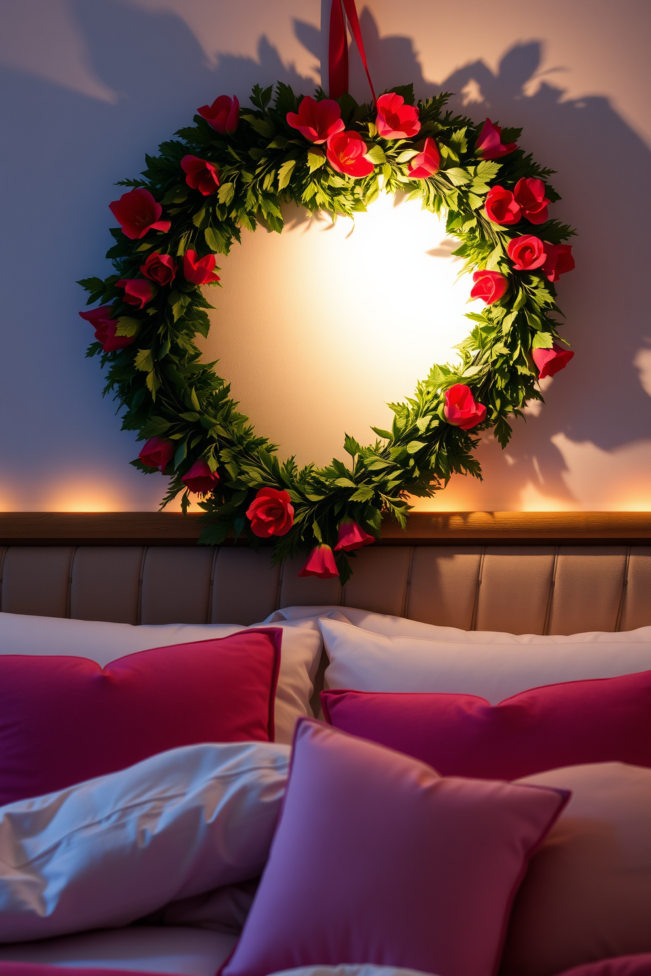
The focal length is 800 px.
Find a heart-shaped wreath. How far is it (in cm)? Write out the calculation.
Pixel: (330, 181)
Endpoints: (142, 469), (517, 130)
Size in pixels = √((517 - 142)² + (469 - 130)²) = 506 px
True size ≈ 74.2 cm
Depth = focal length · true size / size in pixels = 800 · 74.2 / 506 = 117.3 cm
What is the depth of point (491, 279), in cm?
115.2
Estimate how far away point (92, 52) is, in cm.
125.5
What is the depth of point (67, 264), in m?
1.284
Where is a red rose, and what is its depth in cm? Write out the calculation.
Pixel: (138, 214)
Endpoints: (113, 200), (168, 229)
Size in pixels = √((168 - 113)² + (229 - 200)²) = 62 px
True size ≈ 9.0 cm
Depth = focal length · true size / size in pixels = 800 · 9.0 / 62 = 116.1 cm
